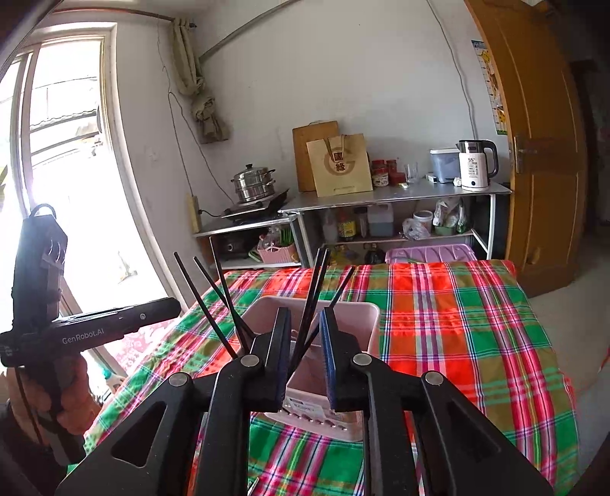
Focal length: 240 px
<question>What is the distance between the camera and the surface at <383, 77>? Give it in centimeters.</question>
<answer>107.3 centimeters</answer>
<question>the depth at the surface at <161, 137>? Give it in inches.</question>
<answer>44.2 inches</answer>
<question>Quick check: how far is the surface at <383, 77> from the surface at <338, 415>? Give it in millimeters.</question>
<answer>1605 millimeters</answer>
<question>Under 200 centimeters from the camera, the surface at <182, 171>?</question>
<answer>Yes</answer>
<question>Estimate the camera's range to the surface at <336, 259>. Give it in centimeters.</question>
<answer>155.6 centimeters</answer>
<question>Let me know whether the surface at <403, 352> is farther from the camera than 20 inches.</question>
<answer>No</answer>
